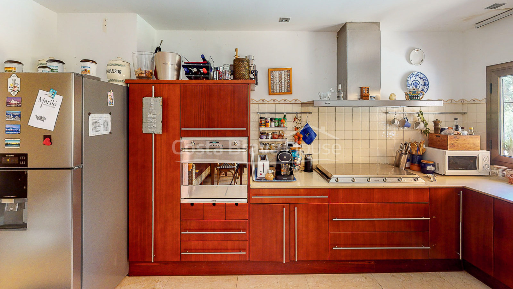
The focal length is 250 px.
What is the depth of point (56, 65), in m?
2.007
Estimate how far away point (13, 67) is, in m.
1.810
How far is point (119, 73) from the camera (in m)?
2.180
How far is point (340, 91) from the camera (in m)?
2.660
